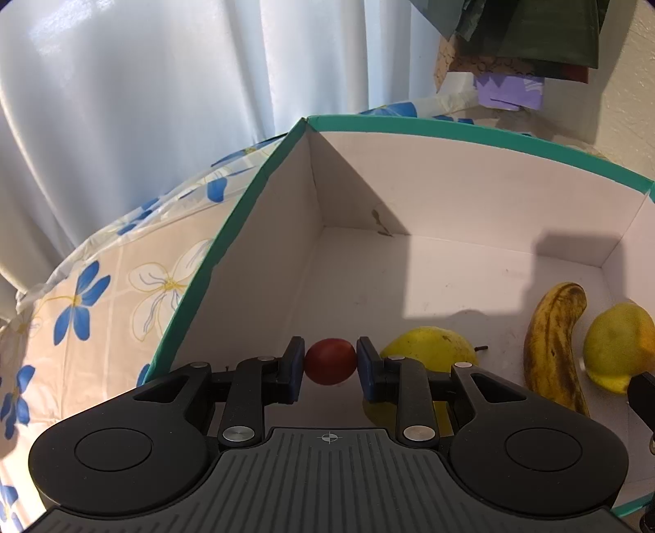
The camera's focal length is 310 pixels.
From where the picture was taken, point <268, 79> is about 14 inches away.
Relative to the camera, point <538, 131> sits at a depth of 14 inches.
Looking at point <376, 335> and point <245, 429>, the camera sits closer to point <245, 429>.
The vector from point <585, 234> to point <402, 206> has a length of 6 inches.
